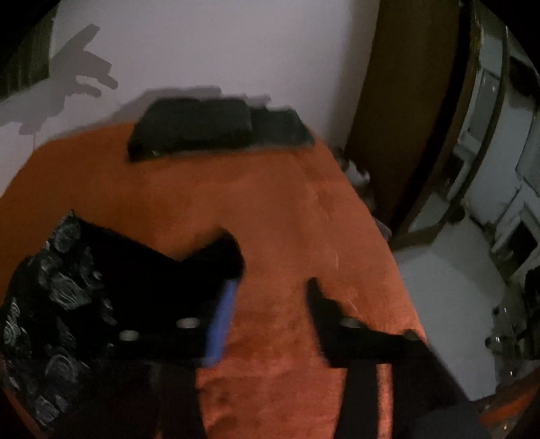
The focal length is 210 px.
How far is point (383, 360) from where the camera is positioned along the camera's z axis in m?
0.057

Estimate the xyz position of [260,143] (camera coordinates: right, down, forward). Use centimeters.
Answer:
(-2.4, -21.2, 49.8)

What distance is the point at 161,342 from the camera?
0.065m

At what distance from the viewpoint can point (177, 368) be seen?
5.5 cm

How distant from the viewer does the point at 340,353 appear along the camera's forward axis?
0.209 ft

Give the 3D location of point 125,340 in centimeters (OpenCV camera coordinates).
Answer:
(-6.0, 4.7, 6.0)

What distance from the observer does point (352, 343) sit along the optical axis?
0.068 meters

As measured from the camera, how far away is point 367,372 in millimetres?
54

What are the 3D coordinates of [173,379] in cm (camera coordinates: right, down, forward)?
(-3.2, 5.1, 5.0)

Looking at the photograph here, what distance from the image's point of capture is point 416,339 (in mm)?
64

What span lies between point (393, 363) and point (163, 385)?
83 millimetres

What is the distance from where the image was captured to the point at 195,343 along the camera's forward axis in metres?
0.069

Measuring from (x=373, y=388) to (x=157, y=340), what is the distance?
8.2 cm

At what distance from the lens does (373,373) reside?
5.2 centimetres
